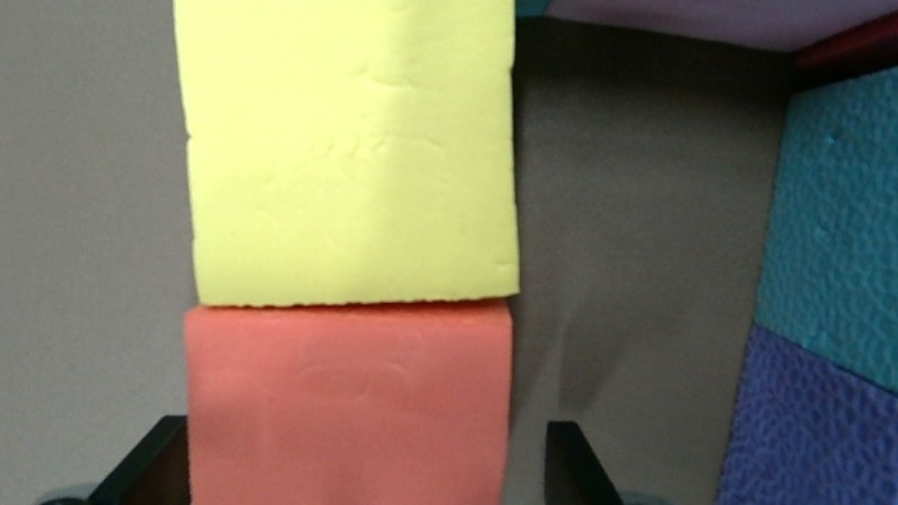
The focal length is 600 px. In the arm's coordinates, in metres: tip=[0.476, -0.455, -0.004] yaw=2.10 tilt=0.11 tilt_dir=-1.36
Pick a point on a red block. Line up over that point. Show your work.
Red block: pixel (347, 427)
Spot straight below the gripper: (371, 452)
Error right in the image ≈ 0.006 m (measured in the arm's xy plane; from this camera angle, the point appears left of the landing spot)
Error up in the image ≈ 0.029 m
Image right, in the arm's axes = (cos(yaw), sin(yaw)) = (cos(2.10), sin(2.10)) = (-0.505, 0.863)
Image up, in the arm's axes = (-sin(yaw), cos(yaw)) = (-0.863, -0.505)
Move = error right × image right + error up × image up = 0.006 × (-0.505, 0.863) + 0.029 × (-0.863, -0.505) = (-0.028, -0.009) m
New position = tip + move = (0.476, -0.455) + (-0.028, -0.009) = (0.448, -0.464) m
Length of the move = √((-0.028)² + (-0.009)²) = 0.029 m
Lined up already (within 0.02 m)? 0.029 ≥ 0.02, so no
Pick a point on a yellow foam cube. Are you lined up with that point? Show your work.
Yellow foam cube: pixel (344, 64)
Spot straight below the gripper: (371, 452)
Error right in the image ≈ 0.008 m (measured in the arm's xy plane; from this camera angle, the point appears left of the landing spot)
Error up in the image ≈ 0.093 m
Image right, in the arm's axes = (cos(yaw), sin(yaw)) = (cos(2.10), sin(2.10)) = (-0.505, 0.863)
Image up, in the arm's axes = (-sin(yaw), cos(yaw)) = (-0.863, -0.505)
Move = error right × image right + error up × image up = 0.008 × (-0.505, 0.863) + 0.093 × (-0.863, -0.505) = (-0.084, -0.040) m
New position = tip + move = (0.476, -0.455) + (-0.084, -0.040) = (0.392, -0.495) m
Length of the move = √((-0.084)² + (-0.040)²) = 0.093 m
Lined up (within 0.02 m)? 0.093 ≥ 0.02, so no
